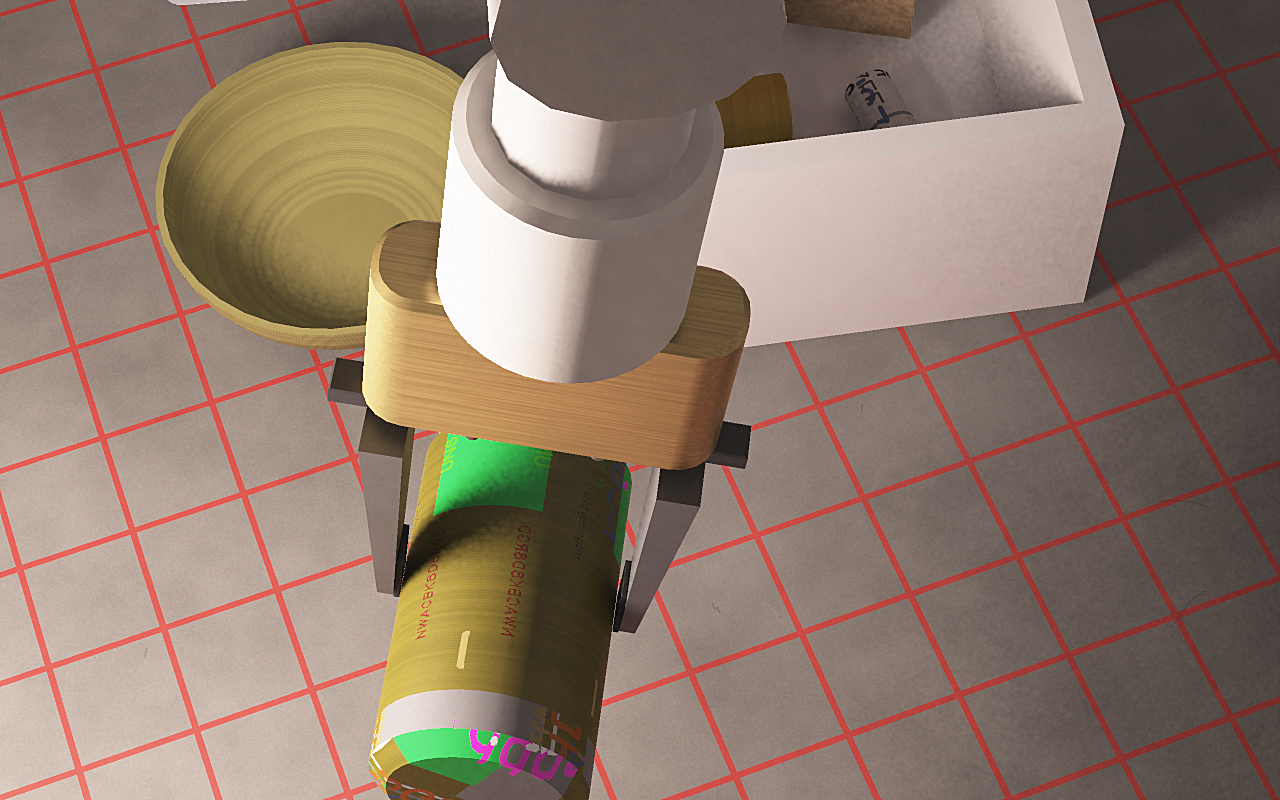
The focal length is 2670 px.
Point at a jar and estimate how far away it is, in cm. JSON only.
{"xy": [502, 625], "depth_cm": 76.4}
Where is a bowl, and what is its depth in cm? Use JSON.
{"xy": [304, 184], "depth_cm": 111.7}
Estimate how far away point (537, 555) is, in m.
0.779
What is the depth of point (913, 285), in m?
1.057
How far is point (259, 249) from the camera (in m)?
1.101
